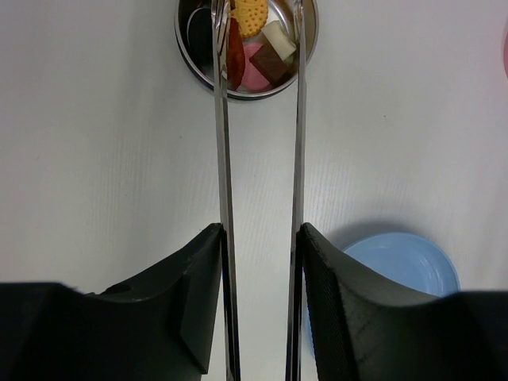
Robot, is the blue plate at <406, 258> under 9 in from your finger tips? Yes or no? No.
